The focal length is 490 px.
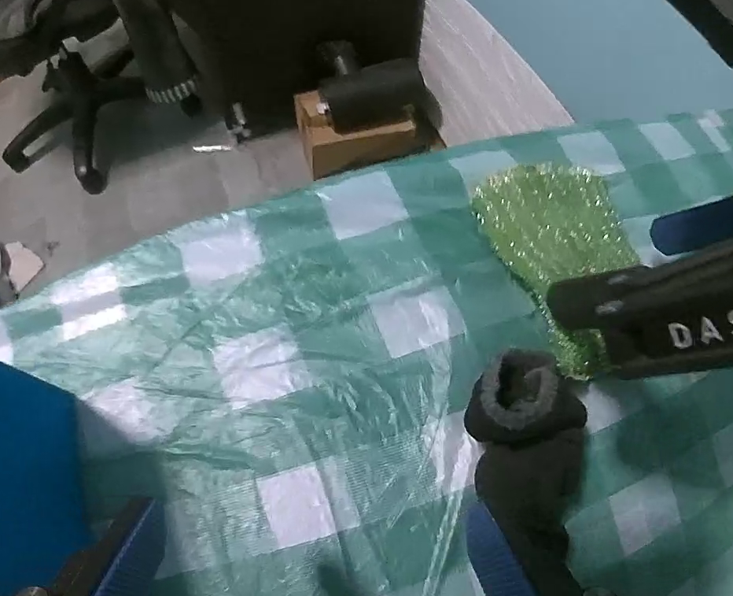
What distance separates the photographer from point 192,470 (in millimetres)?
182

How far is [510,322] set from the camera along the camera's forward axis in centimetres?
21.1

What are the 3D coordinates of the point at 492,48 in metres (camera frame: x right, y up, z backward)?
(0.234, 0.455, -0.773)

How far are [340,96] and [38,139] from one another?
3.185ft

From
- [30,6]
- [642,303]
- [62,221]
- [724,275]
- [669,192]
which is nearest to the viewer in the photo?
[724,275]

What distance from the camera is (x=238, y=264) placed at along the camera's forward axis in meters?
0.218

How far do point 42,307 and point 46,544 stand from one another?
125mm

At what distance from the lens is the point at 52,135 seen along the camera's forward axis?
1.195 m

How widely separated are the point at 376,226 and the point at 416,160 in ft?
0.151

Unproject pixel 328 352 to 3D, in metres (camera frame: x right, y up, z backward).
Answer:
(-0.016, -0.023, -0.203)

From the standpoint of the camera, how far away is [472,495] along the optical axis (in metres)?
0.181

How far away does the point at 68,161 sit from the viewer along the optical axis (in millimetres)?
1148

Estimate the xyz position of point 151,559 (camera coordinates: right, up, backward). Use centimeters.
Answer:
(-4.8, -5.8, -9.0)

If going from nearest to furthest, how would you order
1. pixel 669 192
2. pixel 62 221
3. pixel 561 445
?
1. pixel 561 445
2. pixel 669 192
3. pixel 62 221

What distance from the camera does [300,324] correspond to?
0.208m

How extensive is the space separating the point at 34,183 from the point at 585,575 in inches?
58.32

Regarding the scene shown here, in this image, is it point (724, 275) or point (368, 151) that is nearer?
point (724, 275)

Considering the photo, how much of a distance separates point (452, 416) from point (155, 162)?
117.2 cm

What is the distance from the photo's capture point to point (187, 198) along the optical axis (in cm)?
108.8

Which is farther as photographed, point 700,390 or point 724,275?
point 700,390

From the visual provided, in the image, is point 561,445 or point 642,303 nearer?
point 642,303

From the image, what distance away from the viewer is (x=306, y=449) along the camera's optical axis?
0.187m

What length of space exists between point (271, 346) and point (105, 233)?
1.049 metres
